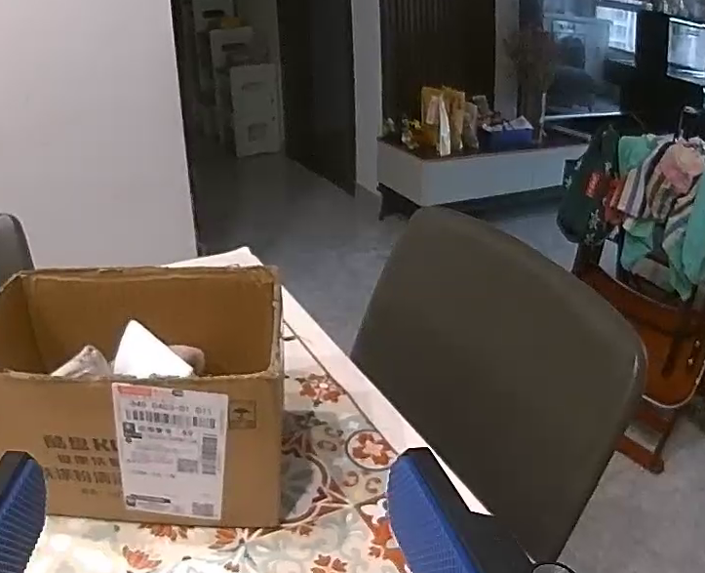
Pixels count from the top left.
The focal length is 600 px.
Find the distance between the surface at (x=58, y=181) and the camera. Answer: ~55.0 inches
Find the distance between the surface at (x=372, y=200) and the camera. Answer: ~115.6 inches
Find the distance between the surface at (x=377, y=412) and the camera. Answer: ~21.5 inches
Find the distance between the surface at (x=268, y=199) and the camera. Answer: ~120.4 inches
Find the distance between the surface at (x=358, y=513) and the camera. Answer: ~17.4 inches
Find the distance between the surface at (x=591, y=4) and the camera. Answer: ~112.4 inches
